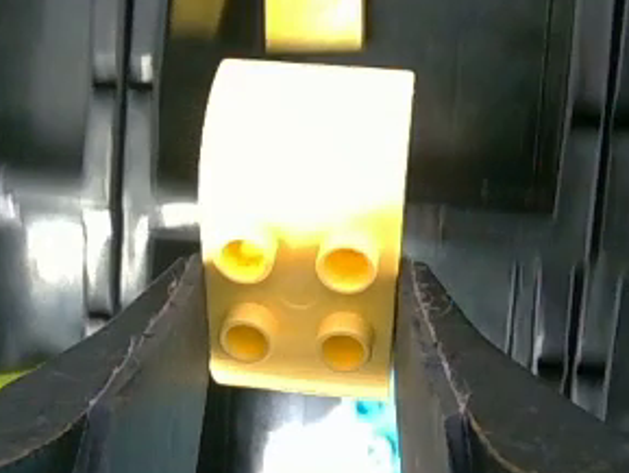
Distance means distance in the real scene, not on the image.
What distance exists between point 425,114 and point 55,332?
0.161 m

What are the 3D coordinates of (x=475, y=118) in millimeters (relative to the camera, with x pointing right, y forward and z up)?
(54, 281, 39)

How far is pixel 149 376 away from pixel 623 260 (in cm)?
13.6

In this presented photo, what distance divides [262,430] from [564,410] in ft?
0.791

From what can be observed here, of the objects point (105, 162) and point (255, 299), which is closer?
point (255, 299)

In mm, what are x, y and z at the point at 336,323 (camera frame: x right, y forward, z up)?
(4, 143, -14)

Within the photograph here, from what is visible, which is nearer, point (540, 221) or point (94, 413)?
point (94, 413)

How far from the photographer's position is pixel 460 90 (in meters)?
0.281

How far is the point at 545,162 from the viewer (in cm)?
22.9

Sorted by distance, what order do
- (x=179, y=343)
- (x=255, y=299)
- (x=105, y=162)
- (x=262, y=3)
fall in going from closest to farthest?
(x=179, y=343), (x=255, y=299), (x=105, y=162), (x=262, y=3)

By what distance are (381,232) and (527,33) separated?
16.1cm

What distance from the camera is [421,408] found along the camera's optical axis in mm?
97

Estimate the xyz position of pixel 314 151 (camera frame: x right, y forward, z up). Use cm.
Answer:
(0.0, 13.8, 1.4)

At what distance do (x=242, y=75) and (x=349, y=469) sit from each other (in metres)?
0.200

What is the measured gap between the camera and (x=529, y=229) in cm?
20.7

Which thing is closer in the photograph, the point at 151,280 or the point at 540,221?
the point at 540,221

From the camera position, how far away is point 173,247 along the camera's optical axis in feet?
0.755

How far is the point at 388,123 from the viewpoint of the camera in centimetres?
13.9

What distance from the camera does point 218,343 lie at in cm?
15.0

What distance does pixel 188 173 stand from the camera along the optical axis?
230 mm

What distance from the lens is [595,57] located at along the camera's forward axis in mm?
198

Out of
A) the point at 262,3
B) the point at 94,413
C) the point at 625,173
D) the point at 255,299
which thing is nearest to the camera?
the point at 94,413

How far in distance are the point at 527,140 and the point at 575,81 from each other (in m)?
0.080
